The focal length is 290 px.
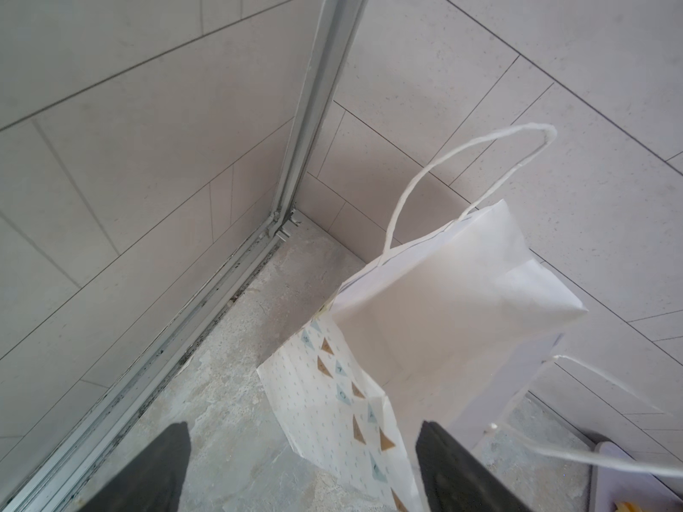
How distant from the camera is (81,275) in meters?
0.173

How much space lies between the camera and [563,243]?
0.405 meters

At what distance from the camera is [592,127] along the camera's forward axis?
32.0cm

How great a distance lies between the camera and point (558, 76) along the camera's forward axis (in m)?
0.306

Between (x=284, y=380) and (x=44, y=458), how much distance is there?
281 mm

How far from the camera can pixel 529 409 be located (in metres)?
0.537

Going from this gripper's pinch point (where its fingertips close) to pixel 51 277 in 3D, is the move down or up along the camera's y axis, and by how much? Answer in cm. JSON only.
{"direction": "up", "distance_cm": 4.4}

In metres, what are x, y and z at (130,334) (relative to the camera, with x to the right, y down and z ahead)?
(-0.231, 0.080, 0.281)

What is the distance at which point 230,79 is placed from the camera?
7.82 inches

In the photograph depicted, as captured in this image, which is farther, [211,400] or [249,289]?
[249,289]

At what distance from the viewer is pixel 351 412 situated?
180mm

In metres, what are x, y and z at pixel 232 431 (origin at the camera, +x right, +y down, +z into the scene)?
(-0.139, 0.207, 0.335)

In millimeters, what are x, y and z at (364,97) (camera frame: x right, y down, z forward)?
(26, -190, 387)

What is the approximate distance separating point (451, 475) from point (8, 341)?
242 mm

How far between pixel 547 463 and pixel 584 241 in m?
0.356

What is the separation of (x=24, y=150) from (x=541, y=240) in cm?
49.9

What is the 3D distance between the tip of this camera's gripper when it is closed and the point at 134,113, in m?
0.170

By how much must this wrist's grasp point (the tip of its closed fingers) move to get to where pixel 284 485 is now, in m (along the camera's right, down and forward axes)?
(-0.058, 0.211, 0.244)

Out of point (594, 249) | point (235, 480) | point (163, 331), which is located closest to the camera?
point (235, 480)

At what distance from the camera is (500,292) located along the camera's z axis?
298 millimetres

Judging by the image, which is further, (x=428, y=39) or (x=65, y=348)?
(x=428, y=39)

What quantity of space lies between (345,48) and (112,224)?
28.0cm

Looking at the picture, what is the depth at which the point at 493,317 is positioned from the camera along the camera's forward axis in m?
0.310

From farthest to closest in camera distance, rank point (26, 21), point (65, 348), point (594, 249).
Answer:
point (594, 249) → point (65, 348) → point (26, 21)

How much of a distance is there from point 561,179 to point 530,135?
60mm

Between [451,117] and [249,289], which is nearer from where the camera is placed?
[451,117]

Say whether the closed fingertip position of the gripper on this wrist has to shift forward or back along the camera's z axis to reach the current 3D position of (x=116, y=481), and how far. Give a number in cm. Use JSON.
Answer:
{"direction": "back", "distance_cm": 2.6}
